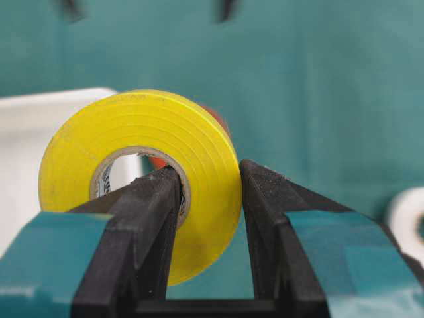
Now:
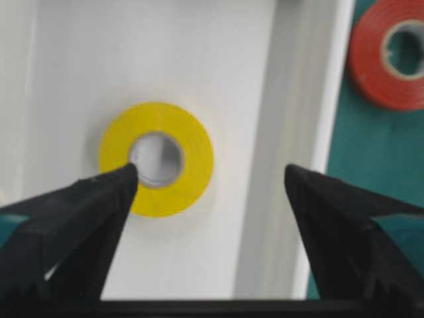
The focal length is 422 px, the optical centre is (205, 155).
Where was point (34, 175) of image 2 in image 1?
out of view
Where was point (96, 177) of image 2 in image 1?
on the gripper
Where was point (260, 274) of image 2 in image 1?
out of view
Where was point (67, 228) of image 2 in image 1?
on the gripper
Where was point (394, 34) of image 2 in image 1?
hidden
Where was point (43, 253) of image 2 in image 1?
on the gripper
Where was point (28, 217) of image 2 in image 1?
on the gripper
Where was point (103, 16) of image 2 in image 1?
out of view
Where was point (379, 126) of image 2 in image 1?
hidden
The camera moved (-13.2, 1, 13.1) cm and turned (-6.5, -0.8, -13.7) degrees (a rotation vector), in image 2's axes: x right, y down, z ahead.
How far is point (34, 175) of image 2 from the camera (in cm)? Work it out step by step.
Same point in image 1: out of view, so can't triangulate
Estimated depth ≈ 29.3 cm
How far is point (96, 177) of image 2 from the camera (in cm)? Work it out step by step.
Same point in image 1: it moves with the camera, so can't triangulate
Estimated depth ≈ 14.1 cm
